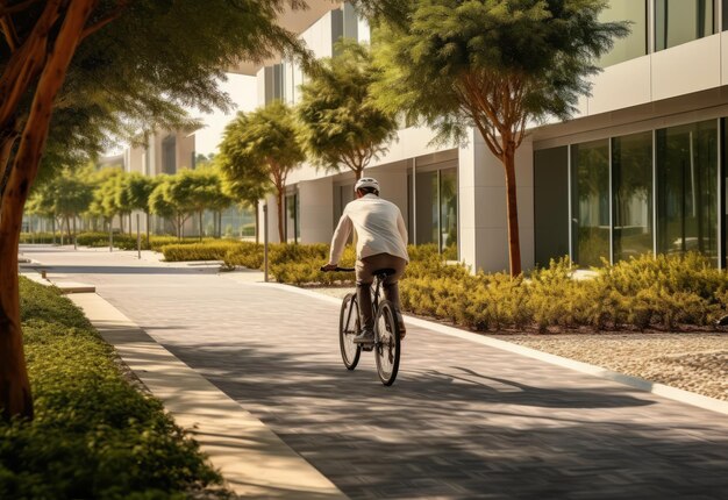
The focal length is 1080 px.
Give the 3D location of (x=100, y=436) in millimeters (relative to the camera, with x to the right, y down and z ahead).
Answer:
(-1296, 918, 5305)

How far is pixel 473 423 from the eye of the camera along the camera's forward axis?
25.2 ft

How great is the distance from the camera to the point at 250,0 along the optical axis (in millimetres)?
9695

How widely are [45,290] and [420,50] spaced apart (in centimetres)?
805

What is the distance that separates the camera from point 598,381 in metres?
9.85

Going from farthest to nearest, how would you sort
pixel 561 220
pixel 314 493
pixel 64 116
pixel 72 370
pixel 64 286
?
pixel 561 220
pixel 64 286
pixel 64 116
pixel 72 370
pixel 314 493

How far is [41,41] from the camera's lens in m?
6.90

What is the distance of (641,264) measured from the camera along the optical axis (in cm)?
1748

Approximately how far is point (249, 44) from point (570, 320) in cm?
685

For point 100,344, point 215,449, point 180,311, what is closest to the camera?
point 215,449

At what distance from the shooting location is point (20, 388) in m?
6.27

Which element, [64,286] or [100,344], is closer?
[100,344]

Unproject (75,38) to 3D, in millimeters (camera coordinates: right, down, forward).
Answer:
(-1715, -1253, 6402)

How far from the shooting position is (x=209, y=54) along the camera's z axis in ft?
32.6

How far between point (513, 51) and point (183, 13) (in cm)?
917

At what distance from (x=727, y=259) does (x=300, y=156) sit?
20.2 m

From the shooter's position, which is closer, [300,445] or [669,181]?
[300,445]

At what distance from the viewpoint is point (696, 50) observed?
20.4 meters

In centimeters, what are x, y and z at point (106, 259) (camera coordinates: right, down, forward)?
(-1175, 45, 4919)

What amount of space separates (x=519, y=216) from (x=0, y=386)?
24.0 m

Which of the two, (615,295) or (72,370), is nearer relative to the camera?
(72,370)

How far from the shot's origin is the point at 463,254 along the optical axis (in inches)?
1177

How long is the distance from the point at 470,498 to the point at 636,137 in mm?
20691
